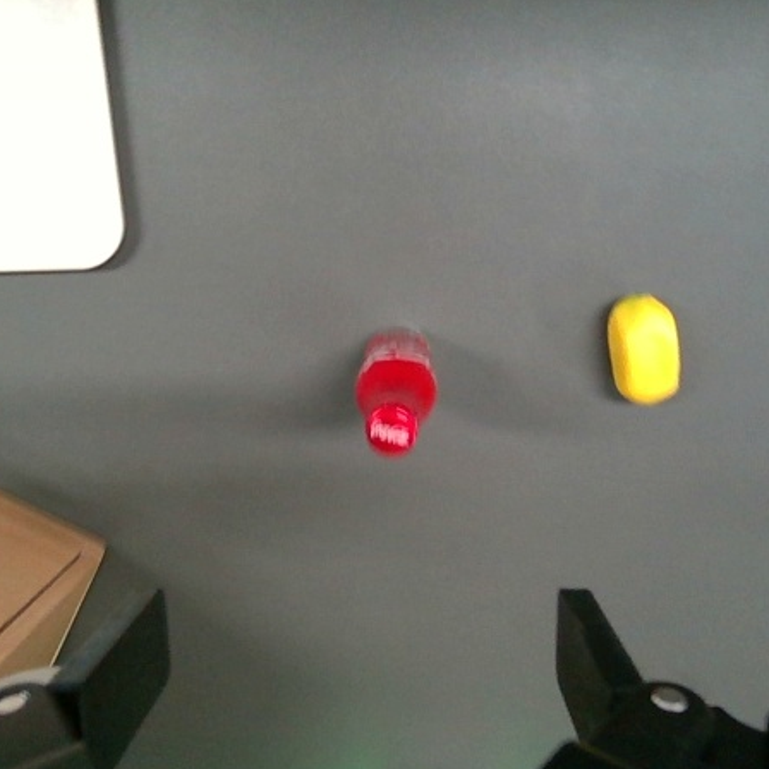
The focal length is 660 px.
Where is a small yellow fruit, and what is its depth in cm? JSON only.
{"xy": [646, 356], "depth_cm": 47.4}
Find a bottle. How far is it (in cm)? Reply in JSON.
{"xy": [397, 383], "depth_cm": 39.9}
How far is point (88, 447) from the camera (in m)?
0.54
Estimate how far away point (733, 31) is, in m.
0.46
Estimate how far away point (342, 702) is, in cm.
59.7
